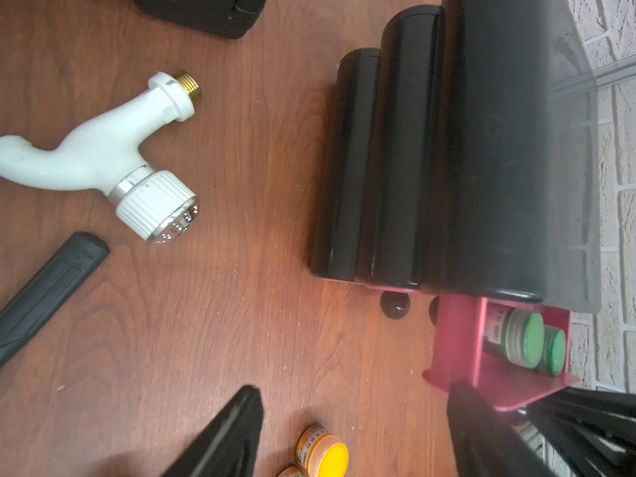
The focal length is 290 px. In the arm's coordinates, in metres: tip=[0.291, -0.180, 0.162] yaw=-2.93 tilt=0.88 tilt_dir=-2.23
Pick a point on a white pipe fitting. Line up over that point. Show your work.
White pipe fitting: at (96, 159)
Spot straight below the gripper: (214, 311)
Gap right in the picture: about -0.066 m
Gap up in the picture: about 0.089 m
Picture right, in the arm's axes = (cos(yaw), sin(yaw)) = (cos(-2.93), sin(-2.93)) = (-0.978, -0.210)
Picture up, in the arm's axes = (-sin(yaw), cos(yaw)) = (0.210, -0.978)
Move = gap right * picture right + gap up * picture up = -0.066 * (-0.978, -0.210) + 0.089 * (0.210, -0.978) = (0.083, -0.073) m
Goal = tip + move = (0.291, -0.180) + (0.083, -0.073) = (0.374, -0.253) m
Length of the move = sqrt(0.083^2 + (-0.073)^2) = 0.111 m
Already lined up (within 0.02 m)? 0.111 >= 0.02, so no
